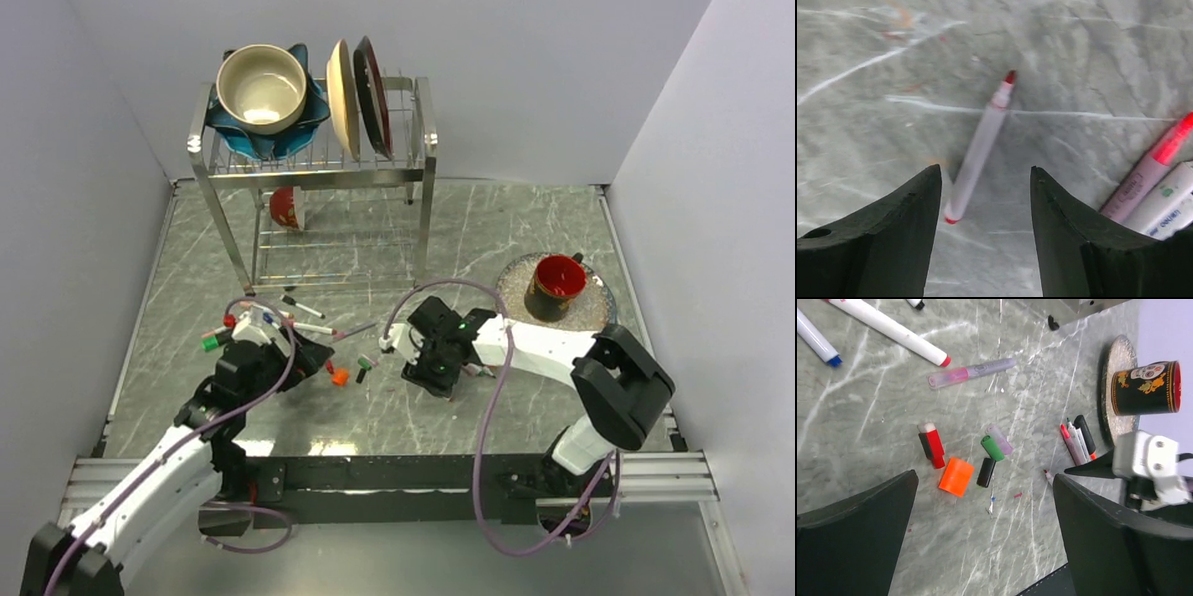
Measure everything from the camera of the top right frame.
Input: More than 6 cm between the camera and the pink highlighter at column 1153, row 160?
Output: Yes.
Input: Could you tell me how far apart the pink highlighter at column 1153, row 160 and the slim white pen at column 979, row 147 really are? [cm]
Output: 8.0 cm.
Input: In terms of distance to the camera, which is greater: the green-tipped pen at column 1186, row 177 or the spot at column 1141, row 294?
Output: The green-tipped pen at column 1186, row 177.
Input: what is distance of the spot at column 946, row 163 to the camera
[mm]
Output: 163 mm.
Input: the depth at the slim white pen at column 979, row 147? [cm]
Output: 15.7 cm.
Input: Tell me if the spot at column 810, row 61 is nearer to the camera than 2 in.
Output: No.
